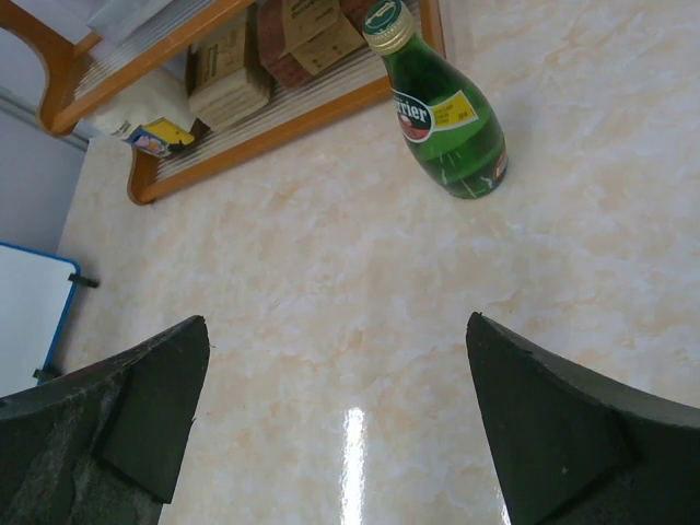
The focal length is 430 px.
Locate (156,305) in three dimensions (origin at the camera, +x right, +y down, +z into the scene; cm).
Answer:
(-26.3, 5.4, 58.3)

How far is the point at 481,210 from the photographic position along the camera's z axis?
37.4cm

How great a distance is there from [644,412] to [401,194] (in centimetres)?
36.3

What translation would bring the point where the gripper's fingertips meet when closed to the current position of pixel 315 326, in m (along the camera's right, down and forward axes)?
(-0.031, 0.040, 0.282)

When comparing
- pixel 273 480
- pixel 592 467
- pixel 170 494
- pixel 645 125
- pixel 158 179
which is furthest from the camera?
pixel 158 179

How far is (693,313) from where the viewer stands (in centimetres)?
27.5

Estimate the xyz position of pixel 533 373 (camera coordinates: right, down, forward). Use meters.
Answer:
(0.043, 0.025, 0.100)

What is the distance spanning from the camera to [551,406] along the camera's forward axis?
0.294 feet

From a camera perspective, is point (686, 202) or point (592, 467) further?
point (686, 202)

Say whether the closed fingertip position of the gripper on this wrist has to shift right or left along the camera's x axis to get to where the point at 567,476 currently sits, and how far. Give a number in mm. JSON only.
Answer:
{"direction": "right", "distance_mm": 46}

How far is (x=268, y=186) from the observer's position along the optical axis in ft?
1.750

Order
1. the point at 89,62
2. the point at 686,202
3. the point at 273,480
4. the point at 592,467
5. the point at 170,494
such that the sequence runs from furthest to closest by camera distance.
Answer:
the point at 89,62 > the point at 273,480 > the point at 686,202 > the point at 170,494 > the point at 592,467

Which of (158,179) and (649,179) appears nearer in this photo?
(649,179)

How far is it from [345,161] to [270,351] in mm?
222

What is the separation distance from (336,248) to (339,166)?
3.90 inches

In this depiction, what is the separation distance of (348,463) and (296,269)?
20.1cm

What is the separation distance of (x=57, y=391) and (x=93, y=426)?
10mm

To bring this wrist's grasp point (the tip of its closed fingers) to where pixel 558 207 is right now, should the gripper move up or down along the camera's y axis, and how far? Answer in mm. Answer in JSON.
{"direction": "up", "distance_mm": 67}

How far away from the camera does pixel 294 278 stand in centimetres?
46.5

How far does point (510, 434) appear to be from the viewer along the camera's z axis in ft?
0.359

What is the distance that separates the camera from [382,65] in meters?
0.484

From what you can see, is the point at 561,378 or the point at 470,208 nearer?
the point at 561,378

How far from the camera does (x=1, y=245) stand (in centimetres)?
66.8

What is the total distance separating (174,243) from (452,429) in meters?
0.456

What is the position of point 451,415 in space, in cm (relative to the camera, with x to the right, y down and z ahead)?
(8.0, 11.7, 33.6)

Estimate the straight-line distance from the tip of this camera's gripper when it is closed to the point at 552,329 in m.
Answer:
0.228

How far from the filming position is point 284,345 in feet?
1.458
